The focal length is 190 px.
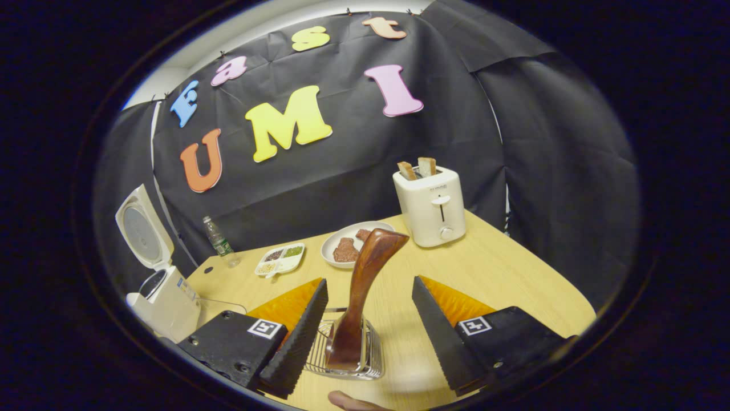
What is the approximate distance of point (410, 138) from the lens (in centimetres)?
63.7

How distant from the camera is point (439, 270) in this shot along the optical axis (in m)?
0.294

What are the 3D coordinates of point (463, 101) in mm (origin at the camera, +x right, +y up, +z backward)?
(423, 525, -572)

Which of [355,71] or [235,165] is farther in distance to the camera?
[235,165]

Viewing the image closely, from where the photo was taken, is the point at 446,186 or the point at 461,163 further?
the point at 461,163

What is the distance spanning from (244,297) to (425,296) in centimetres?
44.2

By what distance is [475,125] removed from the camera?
0.608 m

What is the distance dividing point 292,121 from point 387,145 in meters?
0.387

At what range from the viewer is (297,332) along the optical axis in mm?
69

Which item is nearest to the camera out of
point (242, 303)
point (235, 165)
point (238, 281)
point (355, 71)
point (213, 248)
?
point (242, 303)

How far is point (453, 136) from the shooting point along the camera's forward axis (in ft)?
2.085

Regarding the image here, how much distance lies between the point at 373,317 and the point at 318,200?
0.539m

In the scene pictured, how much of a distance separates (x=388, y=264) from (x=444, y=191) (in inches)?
7.80

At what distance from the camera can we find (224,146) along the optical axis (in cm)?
57.7

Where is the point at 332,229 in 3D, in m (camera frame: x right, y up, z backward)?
(-0.136, -0.092, -0.721)

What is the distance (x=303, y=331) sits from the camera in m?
0.073

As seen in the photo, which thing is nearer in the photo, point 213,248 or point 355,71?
point 355,71

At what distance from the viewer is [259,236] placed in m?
0.698

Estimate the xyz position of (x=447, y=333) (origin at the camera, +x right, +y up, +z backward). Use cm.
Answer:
(4.2, -7.4, -6.6)

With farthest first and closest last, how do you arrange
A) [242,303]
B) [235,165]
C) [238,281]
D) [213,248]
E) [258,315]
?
[213,248]
[235,165]
[238,281]
[242,303]
[258,315]

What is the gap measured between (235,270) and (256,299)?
258 millimetres

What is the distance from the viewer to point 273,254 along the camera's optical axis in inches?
20.23
